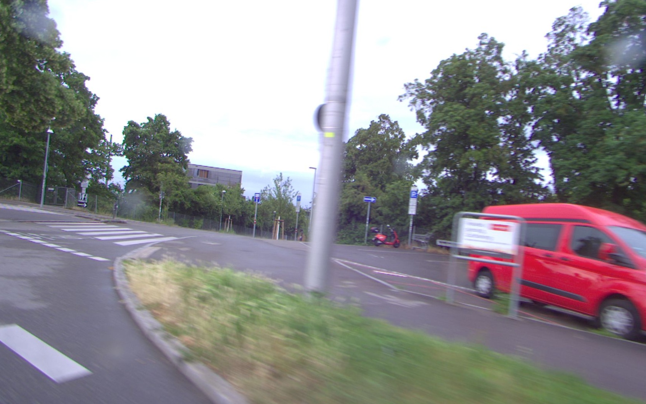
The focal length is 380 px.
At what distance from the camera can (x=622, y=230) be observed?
679 cm

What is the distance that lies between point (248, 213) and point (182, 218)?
705 inches

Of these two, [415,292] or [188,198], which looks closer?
[415,292]

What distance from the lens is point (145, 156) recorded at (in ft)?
143

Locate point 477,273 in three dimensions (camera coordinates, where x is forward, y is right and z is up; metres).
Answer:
(9.52, 3.97, -1.78)

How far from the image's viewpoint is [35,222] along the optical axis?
15.2 m

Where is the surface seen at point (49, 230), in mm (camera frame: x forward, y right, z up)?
(12877, -9121, -920)

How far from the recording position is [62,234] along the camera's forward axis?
39.0 ft

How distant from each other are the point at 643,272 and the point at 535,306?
12.3 ft

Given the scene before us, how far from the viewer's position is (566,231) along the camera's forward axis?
7.32m

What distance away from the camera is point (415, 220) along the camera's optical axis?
2310cm

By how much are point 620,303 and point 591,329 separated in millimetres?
813

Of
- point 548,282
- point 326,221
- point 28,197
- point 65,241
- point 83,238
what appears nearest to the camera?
point 326,221

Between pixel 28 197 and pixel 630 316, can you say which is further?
pixel 28 197

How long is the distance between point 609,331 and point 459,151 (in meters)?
14.4

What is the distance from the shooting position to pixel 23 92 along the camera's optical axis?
13621 mm

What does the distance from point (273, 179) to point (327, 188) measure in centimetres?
2776

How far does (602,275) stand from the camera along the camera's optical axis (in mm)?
6394

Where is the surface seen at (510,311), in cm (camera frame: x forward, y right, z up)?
(636, 325, -182)

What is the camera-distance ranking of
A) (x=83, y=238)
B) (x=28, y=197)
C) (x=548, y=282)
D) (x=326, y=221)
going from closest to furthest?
(x=326, y=221) < (x=548, y=282) < (x=83, y=238) < (x=28, y=197)

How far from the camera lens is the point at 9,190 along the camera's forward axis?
30.0 m

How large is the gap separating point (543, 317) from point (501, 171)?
1404 centimetres
